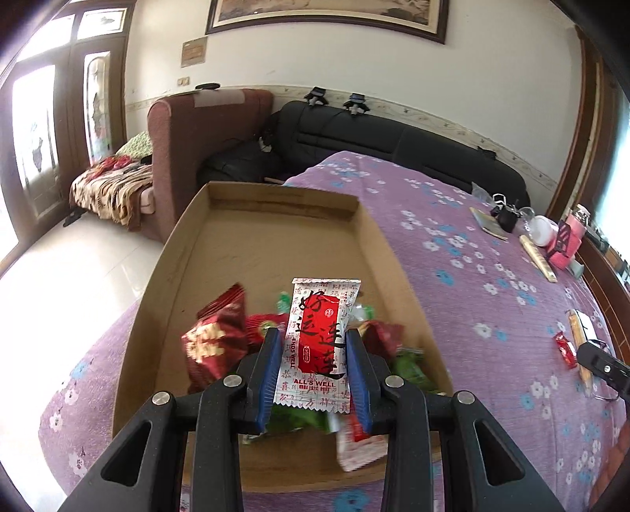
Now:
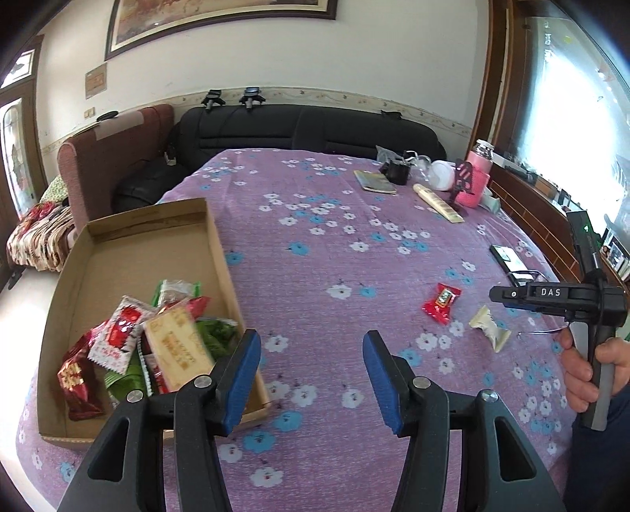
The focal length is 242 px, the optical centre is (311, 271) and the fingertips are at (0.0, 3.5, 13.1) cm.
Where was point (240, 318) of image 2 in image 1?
[436, 346]
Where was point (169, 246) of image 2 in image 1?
[313, 238]
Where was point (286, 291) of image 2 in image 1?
[443, 320]
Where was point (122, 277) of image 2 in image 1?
[251, 258]
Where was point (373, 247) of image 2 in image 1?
[500, 292]
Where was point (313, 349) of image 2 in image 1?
[468, 383]
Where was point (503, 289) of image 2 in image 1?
[596, 356]
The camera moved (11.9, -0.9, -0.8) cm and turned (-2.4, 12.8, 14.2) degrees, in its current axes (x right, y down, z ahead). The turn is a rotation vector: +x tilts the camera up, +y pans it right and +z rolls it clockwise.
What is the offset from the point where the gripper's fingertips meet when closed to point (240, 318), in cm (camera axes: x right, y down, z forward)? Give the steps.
Match in image 1: (436, 346)
Lens distortion: too large to triangulate
Depth by eye ≈ 18.1 cm
Right of the camera ≈ -5.5 cm
Down from the camera ≈ 3.6 cm
Offset = (right, down, depth) − fingertips = (-5.5, 3.6, 18.1) − (0.0, 3.5, 13.1) = (-5.5, 0.1, 5.0) cm
Would closing now pinch that exact spot? no
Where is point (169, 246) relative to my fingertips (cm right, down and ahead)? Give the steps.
Match in image 1: (313, 238)
Lens distortion: too large to triangulate
Depth by eye ≈ 28.0 cm
Right of the camera ≈ -18.8 cm
Down from the camera ≈ -3.3 cm
Offset = (right, down, depth) − fingertips = (-18.8, -3.3, 28.0) − (0.0, 3.5, 13.1) = (-18.8, -6.8, 14.9) cm
Would closing now pinch that exact spot? no
